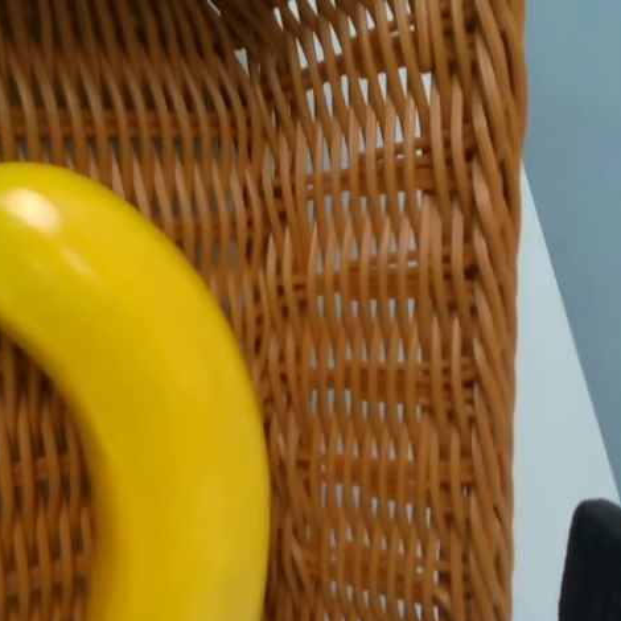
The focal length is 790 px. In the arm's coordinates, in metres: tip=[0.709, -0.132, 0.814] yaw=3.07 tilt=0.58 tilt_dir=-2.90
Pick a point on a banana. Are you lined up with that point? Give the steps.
Banana: pixel (147, 398)
Going straight down, the gripper lands at: (165, 454)
Gap right in the picture ≈ -0.002 m
Gap up in the picture ≈ 0.011 m
Picture right, in the arm's axes = (cos(yaw), sin(yaw)) = (cos(3.07), sin(3.07)) = (-0.997, 0.072)
Picture up, in the arm's axes = (-sin(yaw), cos(yaw)) = (-0.072, -0.997)
Move = gap right × picture right + gap up × picture up = -0.002 × (-0.997, 0.072) + 0.011 × (-0.072, -0.997) = (0.001, -0.011) m
Target = tip + move = (0.709, -0.132) + (0.001, -0.011) = (0.710, -0.143) m
Distance to move = √(0.001² + (-0.011)²) = 0.011 m
Lined up (within 0.02 m)? 0.011 < 0.02, so yes
